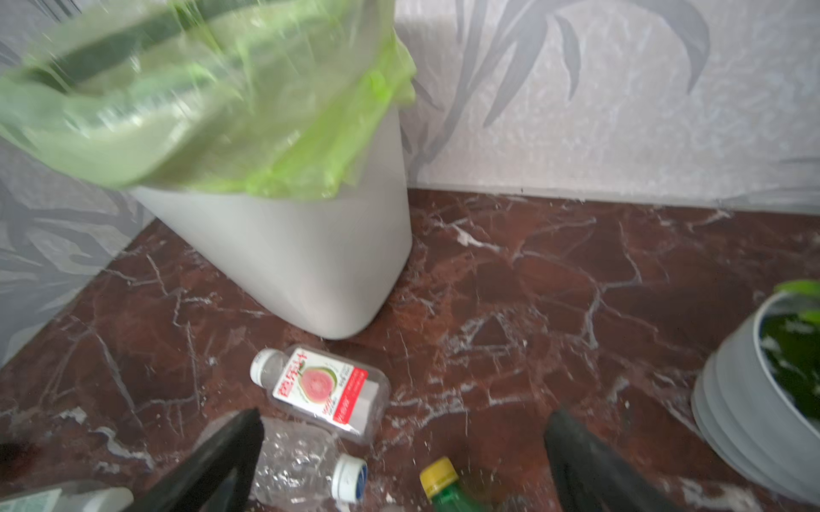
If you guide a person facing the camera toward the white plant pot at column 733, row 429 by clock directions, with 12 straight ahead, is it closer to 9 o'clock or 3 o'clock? 9 o'clock.
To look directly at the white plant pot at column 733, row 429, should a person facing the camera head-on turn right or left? Left.
